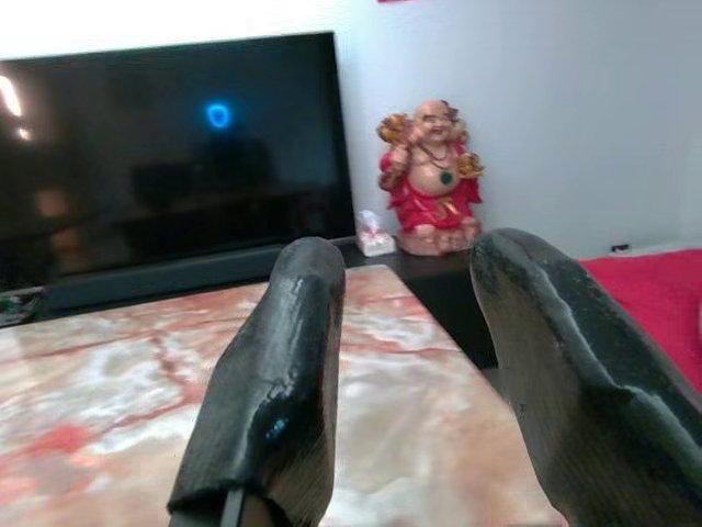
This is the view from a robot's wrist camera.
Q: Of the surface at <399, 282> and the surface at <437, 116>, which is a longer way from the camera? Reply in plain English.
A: The surface at <437, 116> is farther.
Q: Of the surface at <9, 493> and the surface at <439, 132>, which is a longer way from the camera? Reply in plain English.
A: The surface at <439, 132> is farther.
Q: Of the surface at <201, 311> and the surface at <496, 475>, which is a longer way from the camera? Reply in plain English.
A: The surface at <201, 311> is farther.
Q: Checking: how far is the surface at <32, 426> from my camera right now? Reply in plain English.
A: Somewhere near 466 mm.
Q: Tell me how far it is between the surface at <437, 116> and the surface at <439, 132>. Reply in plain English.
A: Looks like 49 mm.
